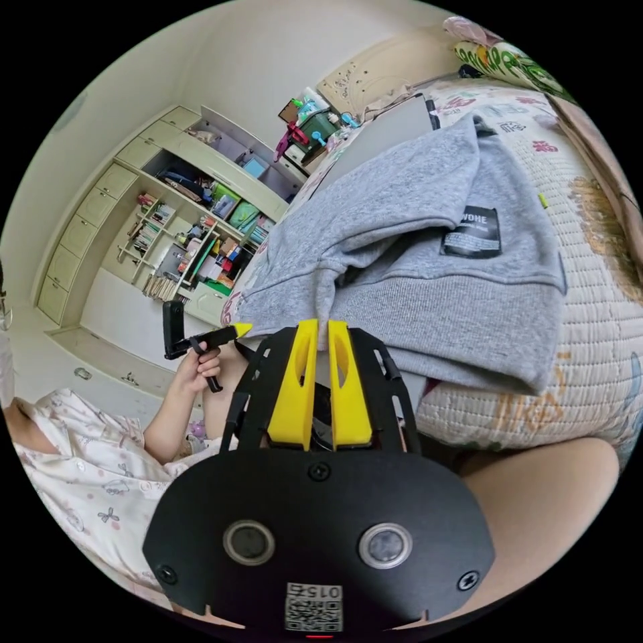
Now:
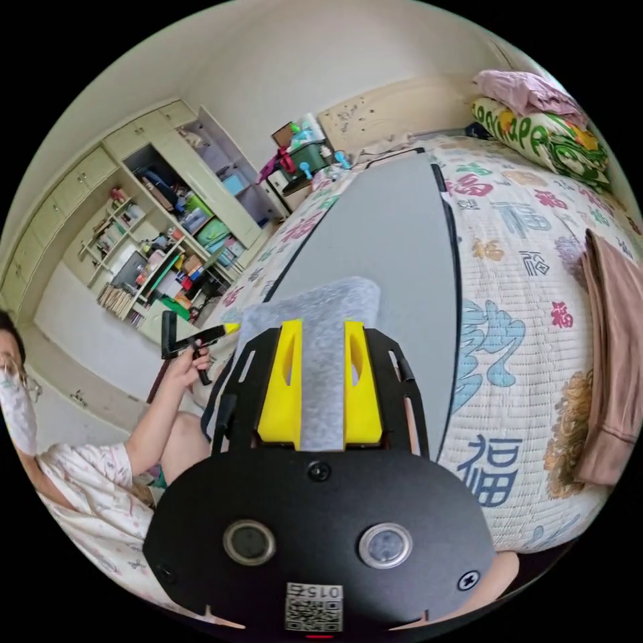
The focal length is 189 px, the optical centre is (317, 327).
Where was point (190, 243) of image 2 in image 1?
[223, 227]
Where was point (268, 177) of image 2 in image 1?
[285, 152]
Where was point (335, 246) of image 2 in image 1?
[343, 171]
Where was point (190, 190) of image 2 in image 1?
[214, 180]
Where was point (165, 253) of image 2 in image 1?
[201, 240]
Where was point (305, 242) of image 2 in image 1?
[321, 182]
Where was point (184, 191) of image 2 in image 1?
[208, 183]
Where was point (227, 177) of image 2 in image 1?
[246, 162]
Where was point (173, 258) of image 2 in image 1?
[209, 243]
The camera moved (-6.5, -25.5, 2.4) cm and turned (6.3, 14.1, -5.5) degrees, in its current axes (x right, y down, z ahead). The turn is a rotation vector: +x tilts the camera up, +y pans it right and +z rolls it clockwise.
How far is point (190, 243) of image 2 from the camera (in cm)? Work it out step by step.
Match in image 1: (223, 227)
Lens distortion: too large to triangulate
Depth ≈ 241.7 cm
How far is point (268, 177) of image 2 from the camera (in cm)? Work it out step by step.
Match in image 1: (285, 152)
Lens distortion: too large to triangulate
Depth ≈ 223.0 cm
